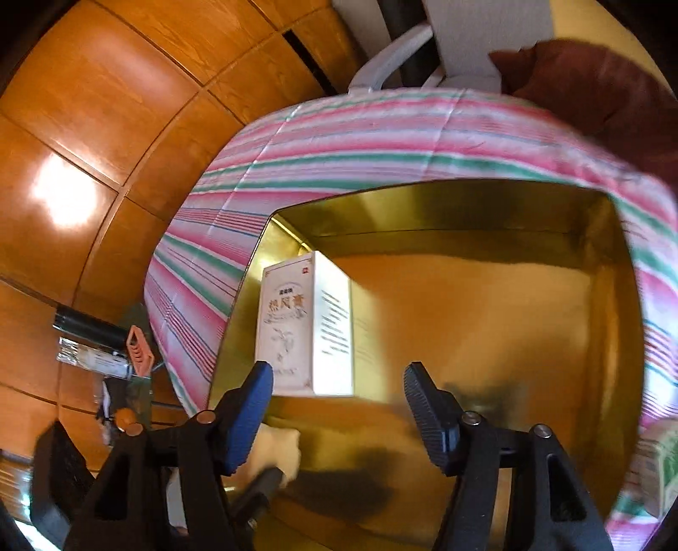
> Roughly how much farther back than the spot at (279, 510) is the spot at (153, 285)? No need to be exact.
0.29 m
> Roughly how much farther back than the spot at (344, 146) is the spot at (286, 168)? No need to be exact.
0.04 m
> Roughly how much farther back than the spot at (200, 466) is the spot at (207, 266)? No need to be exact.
0.30 m
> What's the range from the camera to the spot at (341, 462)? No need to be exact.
0.16 m
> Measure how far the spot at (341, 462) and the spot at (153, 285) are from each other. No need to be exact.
0.52 m
